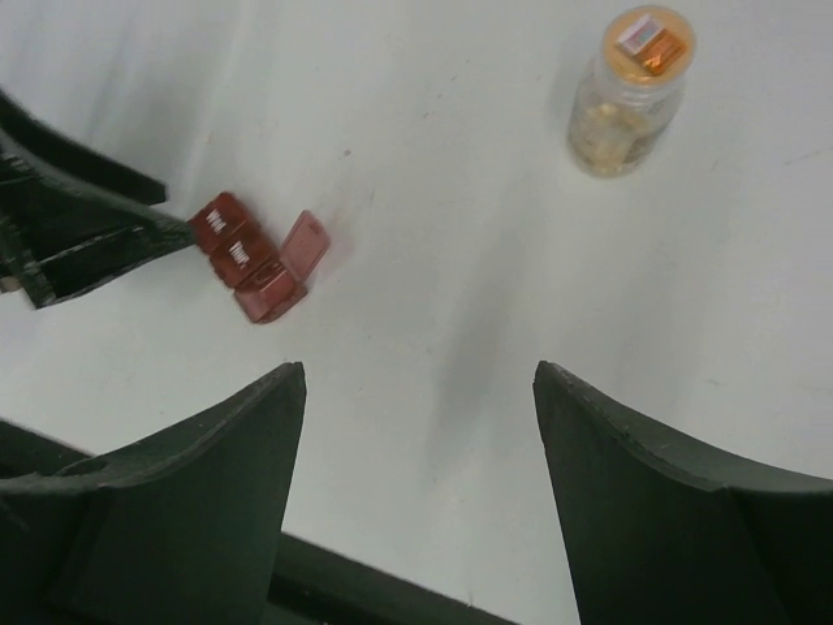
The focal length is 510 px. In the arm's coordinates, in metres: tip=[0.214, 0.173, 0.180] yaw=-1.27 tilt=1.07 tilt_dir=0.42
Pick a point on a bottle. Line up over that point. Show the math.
Bottle: at (629, 97)
Going straight down, the gripper lands at: (477, 388)
Gap right in the image ≈ 0.080 m
Gap up in the image ≈ 0.127 m
Image right, in the arm's axes = (cos(yaw), sin(yaw)) = (cos(-1.27), sin(-1.27)) = (0.296, -0.955)
Image up, in the arm's axes = (-sin(yaw), cos(yaw)) = (0.955, 0.296)
Move = gap right × image right + gap up × image up = 0.080 × (0.296, -0.955) + 0.127 × (0.955, 0.296) = (0.145, -0.039) m
New position = tip + move = (0.214, 0.173) + (0.145, -0.039) = (0.359, 0.134) m
Distance to move = √(0.145² + (-0.039)²) = 0.150 m
Lined up before moving (within 0.02 m)? 0.150 ≥ 0.02, so no
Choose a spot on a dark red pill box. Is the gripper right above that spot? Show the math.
Dark red pill box: at (267, 276)
Going straight down, the gripper lands at: (477, 388)
Gap right in the image ≈ -0.127 m
Gap up in the image ≈ 0.069 m
Image right, in the arm's axes = (cos(yaw), sin(yaw)) = (cos(-1.27), sin(-1.27)) = (0.296, -0.955)
Image up, in the arm's axes = (-sin(yaw), cos(yaw)) = (0.955, 0.296)
Move = gap right × image right + gap up × image up = -0.127 × (0.296, -0.955) + 0.069 × (0.955, 0.296) = (0.028, 0.142) m
New position = tip + move = (0.214, 0.173) + (0.028, 0.142) = (0.242, 0.315) m
Distance to move = √(0.028² + 0.142²) = 0.145 m
Lined up (within 0.02 m)? 0.145 ≥ 0.02, so no
